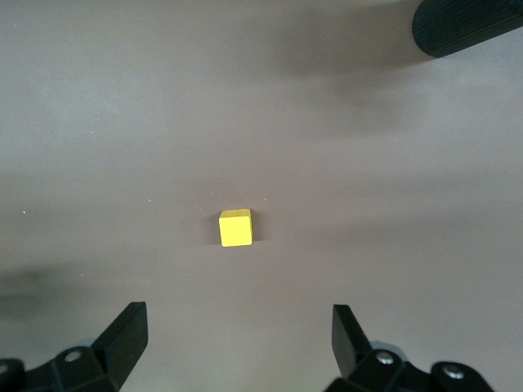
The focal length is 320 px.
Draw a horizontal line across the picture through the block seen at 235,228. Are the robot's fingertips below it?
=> yes
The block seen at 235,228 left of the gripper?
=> yes
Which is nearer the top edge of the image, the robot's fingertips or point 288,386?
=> the robot's fingertips
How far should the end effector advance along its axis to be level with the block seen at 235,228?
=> 34 centimeters
